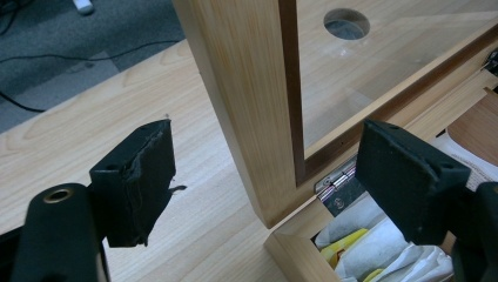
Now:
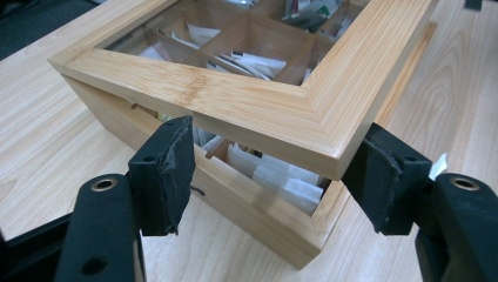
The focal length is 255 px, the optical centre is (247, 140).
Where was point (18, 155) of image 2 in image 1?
[145, 251]
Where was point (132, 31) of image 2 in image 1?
hidden
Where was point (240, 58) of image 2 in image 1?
out of view
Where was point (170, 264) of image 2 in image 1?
out of view
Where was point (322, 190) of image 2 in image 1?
out of view
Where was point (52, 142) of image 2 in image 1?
[189, 244]
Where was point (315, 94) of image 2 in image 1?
out of view
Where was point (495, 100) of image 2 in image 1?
out of view
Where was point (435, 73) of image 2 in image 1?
out of view
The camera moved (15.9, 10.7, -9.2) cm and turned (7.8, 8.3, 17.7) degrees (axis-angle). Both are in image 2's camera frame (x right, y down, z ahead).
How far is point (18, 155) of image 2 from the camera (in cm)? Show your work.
Match in image 1: (145, 251)
Lens distortion: small
Corrected for the turn = (145, 251) rotated by (-7.8, -8.3, -17.7) degrees = (141, 341)
Disparity in y = 341 − 155 = 186 px
Pixels from centre = 341 − 140 = 201 px
Depth = (focal length × move down − pixels from centre × move ahead) / disparity = (255 × 10.7 − 201 × (-9.2)) / 186 = (2728.5 − (-1849.2)) / 186 = 4577.7 / 186 = 24.6 cm
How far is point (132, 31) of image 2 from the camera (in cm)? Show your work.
Match in image 1: hidden, so can't triangulate
Depth ≈ 23.0 cm
